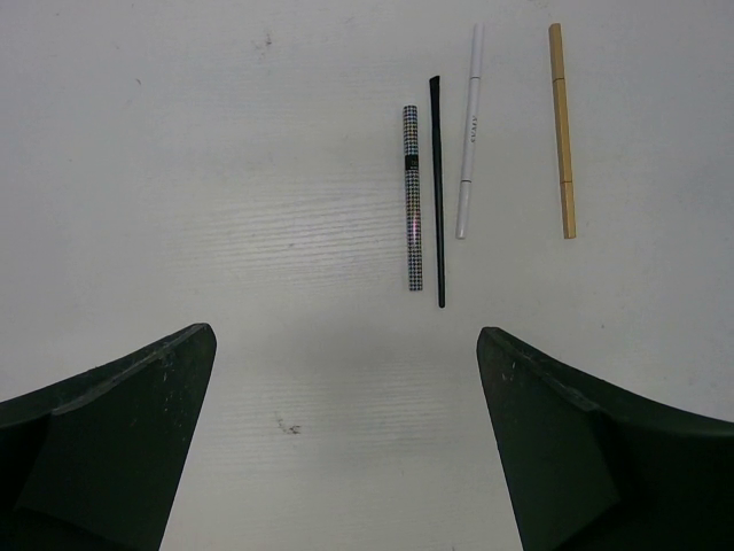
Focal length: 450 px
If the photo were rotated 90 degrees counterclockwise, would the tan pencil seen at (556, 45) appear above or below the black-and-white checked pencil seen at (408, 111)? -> above
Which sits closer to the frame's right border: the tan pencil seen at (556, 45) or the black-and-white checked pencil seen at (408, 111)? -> the tan pencil
